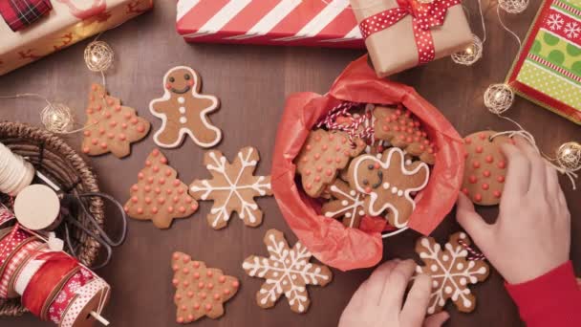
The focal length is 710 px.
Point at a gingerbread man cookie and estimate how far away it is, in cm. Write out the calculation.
Position in the image: (184, 110)
Endpoints: (175, 67), (196, 143)
Apparent size = sqrt((196 - 175)**2 + (143 - 67)**2) = 79 px
Actual size ~ 8.5 cm
Depth = focal length * actual size / apparent size = 710 * 8.5 / 79 = 76.4 cm
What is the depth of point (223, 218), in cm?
75.6
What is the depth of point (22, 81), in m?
0.770
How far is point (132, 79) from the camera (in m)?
0.772
